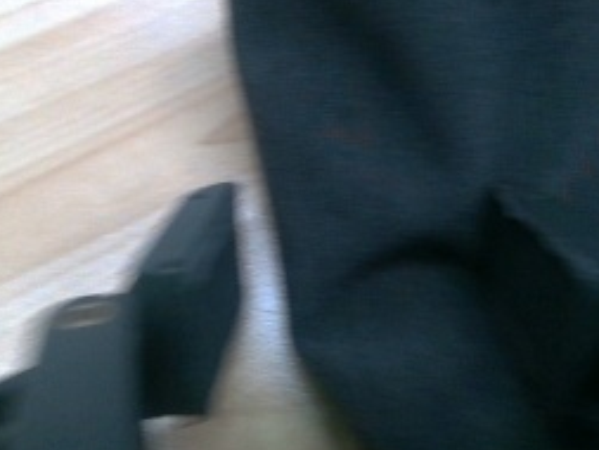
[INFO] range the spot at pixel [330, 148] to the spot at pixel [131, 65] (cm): 5.9
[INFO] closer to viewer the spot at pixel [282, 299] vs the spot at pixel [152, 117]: spot at pixel [282, 299]
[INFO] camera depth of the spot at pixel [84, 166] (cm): 11.7
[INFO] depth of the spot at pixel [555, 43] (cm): 12.4
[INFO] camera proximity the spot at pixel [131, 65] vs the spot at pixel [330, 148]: spot at pixel [330, 148]
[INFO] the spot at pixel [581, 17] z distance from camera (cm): 12.7
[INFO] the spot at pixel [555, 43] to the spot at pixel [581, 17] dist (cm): 1.2
